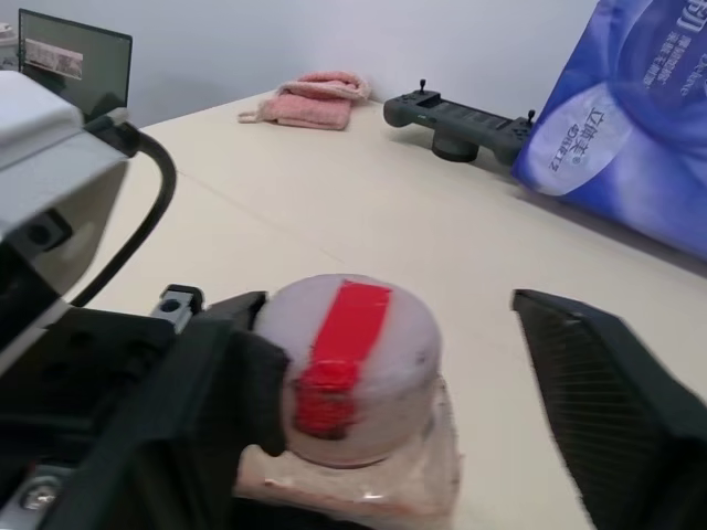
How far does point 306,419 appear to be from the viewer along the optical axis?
85 millimetres

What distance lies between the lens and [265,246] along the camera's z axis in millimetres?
404

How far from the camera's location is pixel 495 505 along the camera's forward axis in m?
0.233

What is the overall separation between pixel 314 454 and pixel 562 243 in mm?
421

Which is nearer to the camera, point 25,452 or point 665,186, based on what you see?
point 25,452

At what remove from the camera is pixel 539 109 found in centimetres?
58.7

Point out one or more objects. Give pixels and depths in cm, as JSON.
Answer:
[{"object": "pale cap", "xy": [350, 364], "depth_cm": 8.3}]

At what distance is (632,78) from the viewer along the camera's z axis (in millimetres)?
408

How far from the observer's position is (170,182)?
0.509 feet

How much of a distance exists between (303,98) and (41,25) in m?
0.647

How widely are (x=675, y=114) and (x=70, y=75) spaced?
102.1cm

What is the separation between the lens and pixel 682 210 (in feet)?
1.291

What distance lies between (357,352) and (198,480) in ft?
0.115

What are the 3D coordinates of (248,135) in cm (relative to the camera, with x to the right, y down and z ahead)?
(-13.8, -17.9, 60.4)

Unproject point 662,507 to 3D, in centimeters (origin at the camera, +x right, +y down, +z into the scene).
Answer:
(4.6, 3.5, 6.2)

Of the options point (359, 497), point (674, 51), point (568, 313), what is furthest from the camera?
point (674, 51)

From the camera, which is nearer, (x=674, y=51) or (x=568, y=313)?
(x=568, y=313)

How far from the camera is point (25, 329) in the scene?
98mm
